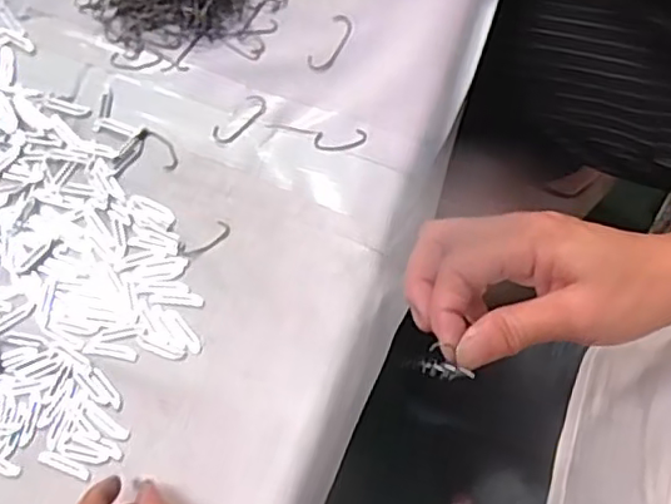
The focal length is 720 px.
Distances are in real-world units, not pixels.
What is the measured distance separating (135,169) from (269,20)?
0.146 metres

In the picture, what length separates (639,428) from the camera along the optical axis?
36.7cm

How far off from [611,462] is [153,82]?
39.1 cm

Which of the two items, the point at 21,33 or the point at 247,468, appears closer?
the point at 247,468

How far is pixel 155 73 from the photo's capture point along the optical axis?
52.5cm

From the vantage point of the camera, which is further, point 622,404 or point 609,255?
point 622,404

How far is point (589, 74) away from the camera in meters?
0.589

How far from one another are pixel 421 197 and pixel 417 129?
4.9 cm

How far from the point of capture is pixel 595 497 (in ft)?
1.263

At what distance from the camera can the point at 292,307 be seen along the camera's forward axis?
0.481m

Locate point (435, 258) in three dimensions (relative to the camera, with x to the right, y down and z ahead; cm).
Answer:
(4.6, 0.3, 32.8)

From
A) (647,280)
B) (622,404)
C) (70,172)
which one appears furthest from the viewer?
(70,172)

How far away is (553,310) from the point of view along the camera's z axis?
0.979ft

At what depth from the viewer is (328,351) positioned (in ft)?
1.562

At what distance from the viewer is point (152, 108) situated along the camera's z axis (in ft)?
1.700

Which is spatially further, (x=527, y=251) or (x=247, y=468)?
(x=247, y=468)

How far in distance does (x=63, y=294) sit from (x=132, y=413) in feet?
0.306

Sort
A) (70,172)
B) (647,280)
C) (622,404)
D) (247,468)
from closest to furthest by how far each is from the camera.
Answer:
(647,280)
(622,404)
(247,468)
(70,172)

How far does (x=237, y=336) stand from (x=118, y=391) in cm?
8.2

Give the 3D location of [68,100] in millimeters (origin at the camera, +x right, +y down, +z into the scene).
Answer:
(-188, -106, 521)

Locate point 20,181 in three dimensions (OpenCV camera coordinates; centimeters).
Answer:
(-21.5, -4.8, 50.7)

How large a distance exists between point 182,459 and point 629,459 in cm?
26.5

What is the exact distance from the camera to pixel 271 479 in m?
0.452
